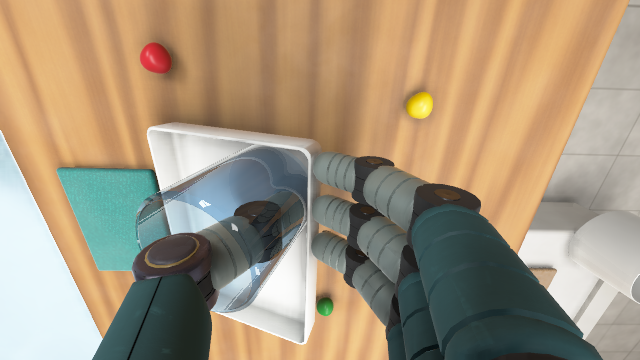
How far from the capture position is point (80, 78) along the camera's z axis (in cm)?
22.8

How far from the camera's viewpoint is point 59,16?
0.208m

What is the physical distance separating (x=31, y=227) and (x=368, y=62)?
1.451 ft

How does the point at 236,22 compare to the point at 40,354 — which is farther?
the point at 40,354

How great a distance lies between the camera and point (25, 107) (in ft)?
0.776

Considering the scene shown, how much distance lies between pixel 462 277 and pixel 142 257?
0.135 meters

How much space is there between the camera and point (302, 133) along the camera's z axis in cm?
25.3

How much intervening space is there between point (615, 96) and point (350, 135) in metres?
1.543

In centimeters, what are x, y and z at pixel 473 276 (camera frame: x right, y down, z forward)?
(4.3, 2.7, 6.8)

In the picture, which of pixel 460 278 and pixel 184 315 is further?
pixel 184 315

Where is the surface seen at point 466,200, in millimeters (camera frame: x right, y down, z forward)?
(66, 9, 110)

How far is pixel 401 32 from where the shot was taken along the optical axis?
0.717 ft

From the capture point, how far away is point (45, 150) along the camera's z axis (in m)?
0.254

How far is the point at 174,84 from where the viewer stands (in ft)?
0.759

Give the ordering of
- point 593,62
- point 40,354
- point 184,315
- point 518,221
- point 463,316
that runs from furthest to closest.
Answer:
point 40,354
point 518,221
point 593,62
point 184,315
point 463,316

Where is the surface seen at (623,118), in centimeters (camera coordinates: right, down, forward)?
(138.4, -28.0, 111.3)

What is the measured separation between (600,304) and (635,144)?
781mm

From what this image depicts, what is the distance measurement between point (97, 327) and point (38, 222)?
0.178 meters

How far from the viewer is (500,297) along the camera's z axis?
60mm

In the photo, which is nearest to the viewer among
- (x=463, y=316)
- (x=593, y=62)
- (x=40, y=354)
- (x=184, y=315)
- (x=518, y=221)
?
(x=463, y=316)

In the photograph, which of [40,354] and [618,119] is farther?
[618,119]

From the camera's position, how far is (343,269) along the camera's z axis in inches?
7.47

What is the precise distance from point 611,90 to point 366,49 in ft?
4.956
